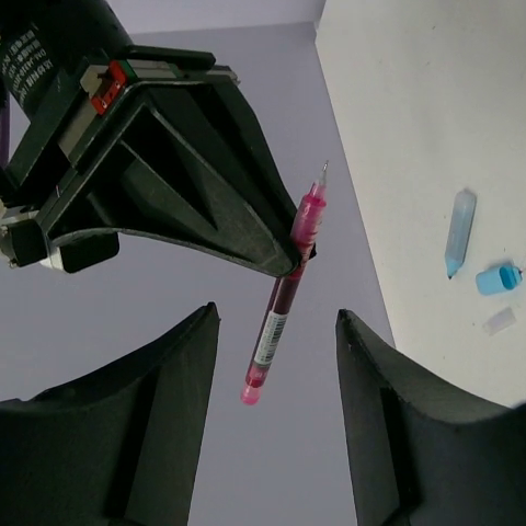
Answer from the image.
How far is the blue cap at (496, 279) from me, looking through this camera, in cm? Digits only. 39
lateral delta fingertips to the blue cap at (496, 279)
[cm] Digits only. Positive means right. 19
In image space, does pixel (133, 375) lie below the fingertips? yes
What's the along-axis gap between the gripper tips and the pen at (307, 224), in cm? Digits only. 3
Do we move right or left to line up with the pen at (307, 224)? right
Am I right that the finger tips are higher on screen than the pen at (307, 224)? no
